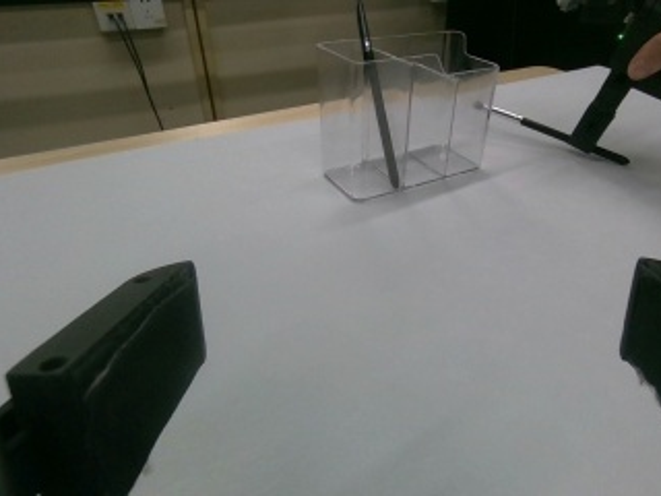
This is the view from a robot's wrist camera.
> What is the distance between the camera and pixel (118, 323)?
The depth is 2.7 in.
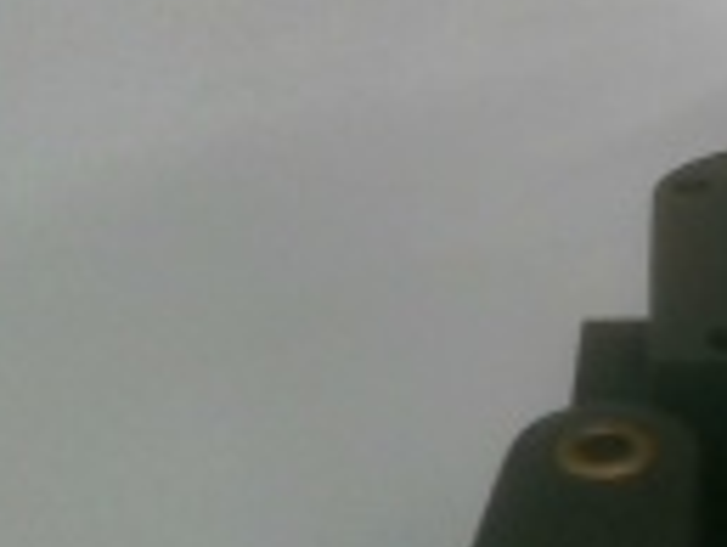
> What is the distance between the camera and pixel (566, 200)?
The depth is 7.7 in.
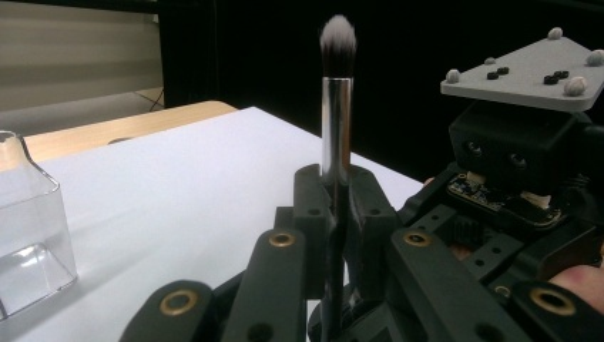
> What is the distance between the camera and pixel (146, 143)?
The depth is 16.2 in.
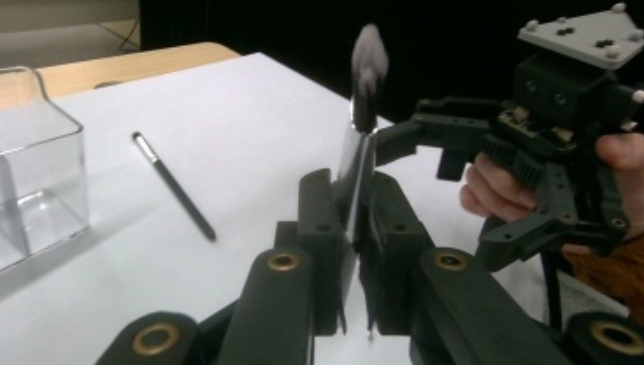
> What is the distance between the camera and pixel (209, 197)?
The depth is 13.1 in.
